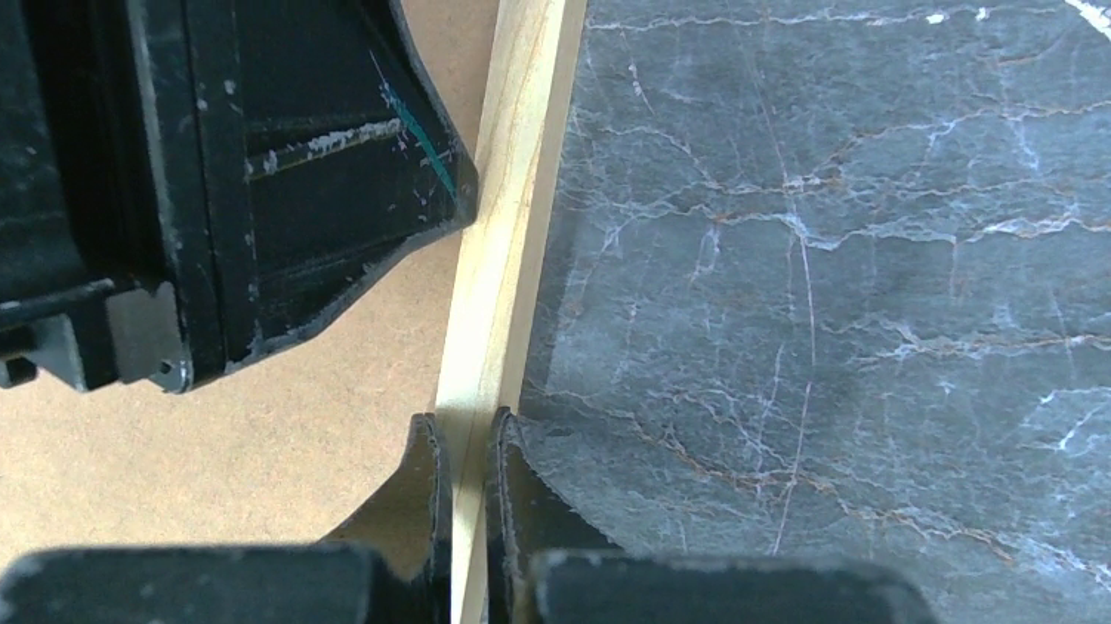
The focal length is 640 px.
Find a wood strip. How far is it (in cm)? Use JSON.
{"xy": [494, 358], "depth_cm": 14.5}
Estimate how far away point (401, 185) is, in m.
0.115
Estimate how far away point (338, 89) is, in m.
0.097
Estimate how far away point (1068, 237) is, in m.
0.115
